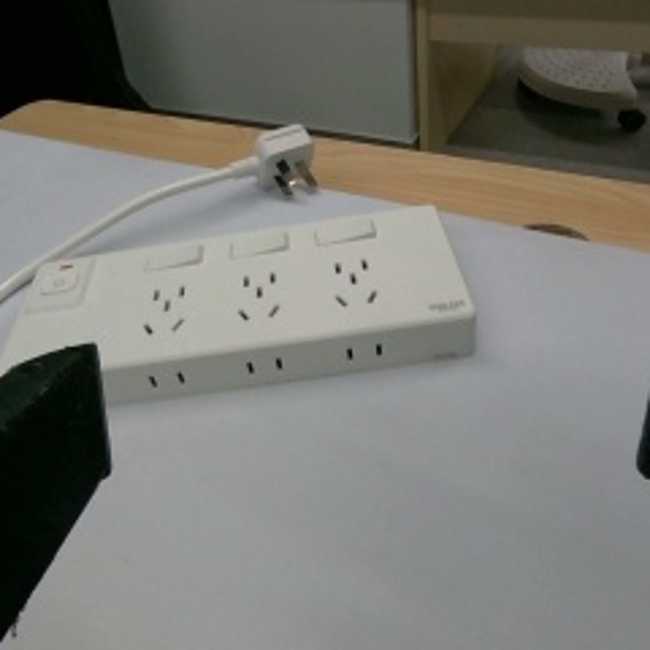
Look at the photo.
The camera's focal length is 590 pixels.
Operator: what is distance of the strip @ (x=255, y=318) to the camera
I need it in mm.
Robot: 259 millimeters
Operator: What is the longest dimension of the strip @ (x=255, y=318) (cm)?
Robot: 20.9 centimeters
